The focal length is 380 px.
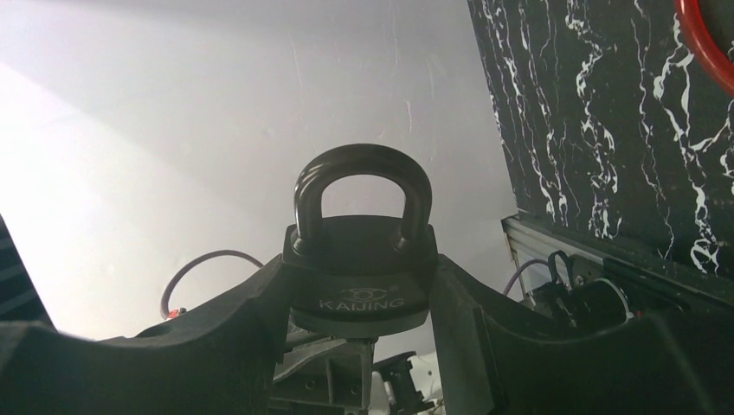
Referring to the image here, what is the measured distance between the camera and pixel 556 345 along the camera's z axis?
0.163ft

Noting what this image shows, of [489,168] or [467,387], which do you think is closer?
[467,387]

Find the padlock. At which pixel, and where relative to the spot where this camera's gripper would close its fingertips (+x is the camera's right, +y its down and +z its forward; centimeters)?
[362,259], offset (0.0, -0.2, -2.0)

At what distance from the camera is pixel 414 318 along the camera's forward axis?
0.136 meters

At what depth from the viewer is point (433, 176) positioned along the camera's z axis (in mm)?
762

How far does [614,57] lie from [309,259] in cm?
41.6

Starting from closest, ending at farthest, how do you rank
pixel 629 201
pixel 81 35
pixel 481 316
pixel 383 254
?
pixel 481 316 → pixel 383 254 → pixel 629 201 → pixel 81 35

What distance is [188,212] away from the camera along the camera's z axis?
73.2 centimetres

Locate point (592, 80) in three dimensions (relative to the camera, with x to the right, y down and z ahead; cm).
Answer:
(25.7, -14.9, 42.5)

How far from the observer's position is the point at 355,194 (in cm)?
75.2

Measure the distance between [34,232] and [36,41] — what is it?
13.80 inches

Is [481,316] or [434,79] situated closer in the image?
[481,316]

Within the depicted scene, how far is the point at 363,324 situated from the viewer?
13.2cm

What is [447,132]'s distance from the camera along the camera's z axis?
748mm

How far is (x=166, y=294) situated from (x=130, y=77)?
423 millimetres

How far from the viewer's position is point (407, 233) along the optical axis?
13.0 centimetres

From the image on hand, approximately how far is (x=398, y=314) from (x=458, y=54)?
700mm

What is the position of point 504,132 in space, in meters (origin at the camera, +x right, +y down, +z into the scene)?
(0.247, -0.142, 0.677)
